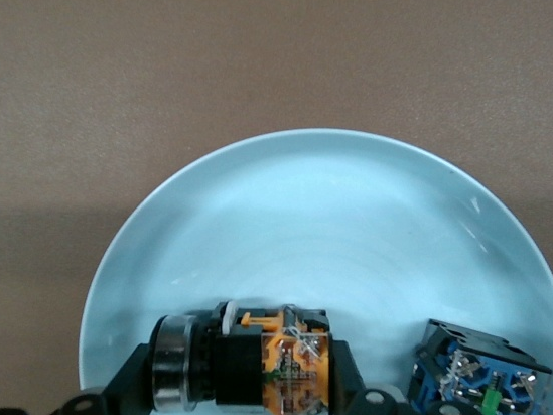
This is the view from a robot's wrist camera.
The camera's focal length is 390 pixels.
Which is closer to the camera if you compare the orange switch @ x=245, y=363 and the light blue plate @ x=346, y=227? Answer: orange switch
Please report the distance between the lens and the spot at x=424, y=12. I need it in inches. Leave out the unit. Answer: 5.9
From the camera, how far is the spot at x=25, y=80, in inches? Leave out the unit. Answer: 6.3
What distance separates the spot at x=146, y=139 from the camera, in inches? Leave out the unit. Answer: 6.3
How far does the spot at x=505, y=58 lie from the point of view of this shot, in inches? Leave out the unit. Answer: 5.9
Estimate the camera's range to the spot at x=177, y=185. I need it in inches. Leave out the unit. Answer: 5.6
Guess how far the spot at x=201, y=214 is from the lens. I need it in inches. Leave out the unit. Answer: 6.1
